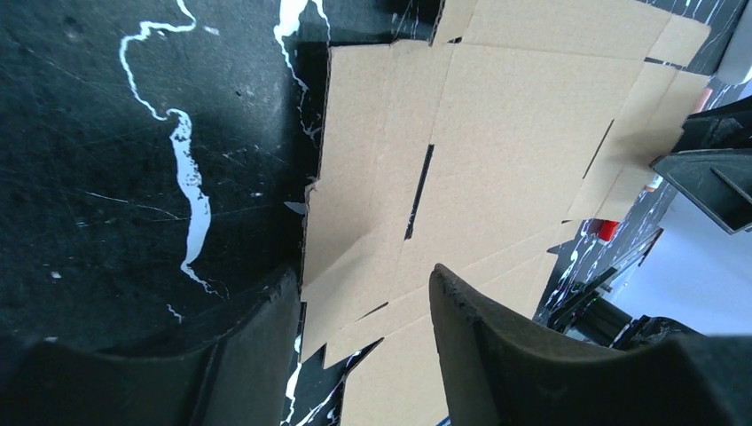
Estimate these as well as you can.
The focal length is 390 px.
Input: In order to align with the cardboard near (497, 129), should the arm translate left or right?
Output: right
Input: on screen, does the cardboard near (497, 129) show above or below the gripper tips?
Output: above
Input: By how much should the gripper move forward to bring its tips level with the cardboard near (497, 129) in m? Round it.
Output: 0.07 m
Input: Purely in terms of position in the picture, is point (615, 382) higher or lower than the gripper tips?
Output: lower
